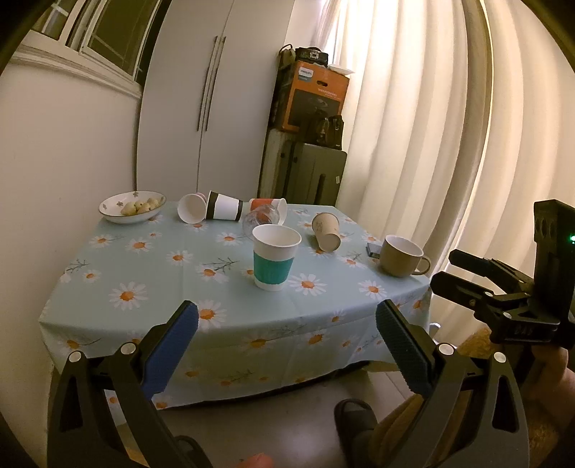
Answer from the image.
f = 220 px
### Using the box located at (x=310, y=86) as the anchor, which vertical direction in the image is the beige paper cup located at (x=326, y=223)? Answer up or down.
Down.

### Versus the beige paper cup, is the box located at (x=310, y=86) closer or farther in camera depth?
Farther.

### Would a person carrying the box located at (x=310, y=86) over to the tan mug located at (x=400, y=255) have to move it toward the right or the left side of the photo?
Right.

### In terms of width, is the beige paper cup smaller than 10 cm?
Yes.

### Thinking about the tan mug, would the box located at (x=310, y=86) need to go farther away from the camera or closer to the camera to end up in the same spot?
Closer.

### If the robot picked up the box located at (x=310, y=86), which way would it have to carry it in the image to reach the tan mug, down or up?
Down.

